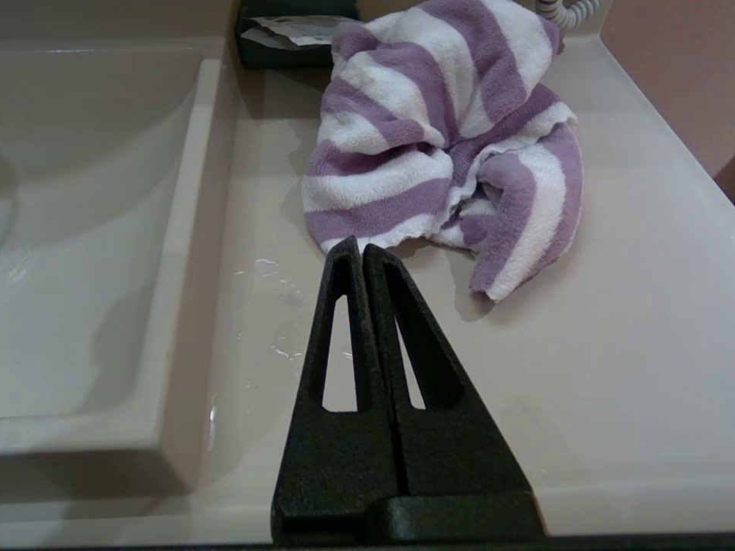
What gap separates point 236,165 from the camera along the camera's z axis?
361 mm

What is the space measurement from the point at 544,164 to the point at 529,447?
16.3cm

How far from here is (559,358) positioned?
0.277m

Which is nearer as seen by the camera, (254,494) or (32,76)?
(254,494)

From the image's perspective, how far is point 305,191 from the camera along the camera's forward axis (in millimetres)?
312

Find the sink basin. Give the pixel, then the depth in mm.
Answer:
(14,229), 379 mm

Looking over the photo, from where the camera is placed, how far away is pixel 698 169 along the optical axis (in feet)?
1.220

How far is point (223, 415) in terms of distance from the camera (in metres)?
0.250

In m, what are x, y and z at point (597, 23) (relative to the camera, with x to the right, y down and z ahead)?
(0.209, -0.231, 0.465)

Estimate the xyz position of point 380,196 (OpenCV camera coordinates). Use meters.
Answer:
(0.007, -0.047, 0.297)

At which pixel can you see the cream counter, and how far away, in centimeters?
(603,367), 27.4 centimeters

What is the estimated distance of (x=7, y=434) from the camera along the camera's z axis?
18.5cm

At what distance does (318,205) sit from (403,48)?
0.110 metres

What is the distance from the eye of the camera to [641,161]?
0.379 metres

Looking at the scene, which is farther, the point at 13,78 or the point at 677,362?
the point at 13,78

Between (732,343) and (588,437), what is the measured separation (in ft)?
0.352

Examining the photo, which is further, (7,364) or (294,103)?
(294,103)

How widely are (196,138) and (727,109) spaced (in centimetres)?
60.3

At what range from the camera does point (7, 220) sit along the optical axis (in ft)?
1.270
